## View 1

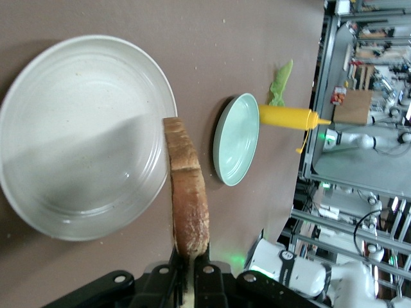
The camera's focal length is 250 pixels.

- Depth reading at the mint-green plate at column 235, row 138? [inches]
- Close to 22.3 in.
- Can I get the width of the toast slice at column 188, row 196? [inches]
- I'd put it at 0.7 in.
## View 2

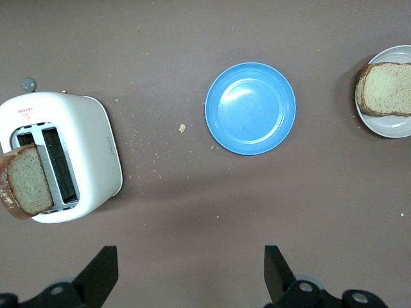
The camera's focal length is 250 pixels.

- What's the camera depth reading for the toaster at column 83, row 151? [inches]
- 16.4 in, roughly.
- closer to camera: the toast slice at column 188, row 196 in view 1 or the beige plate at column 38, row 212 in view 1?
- The toast slice is nearer the lens.
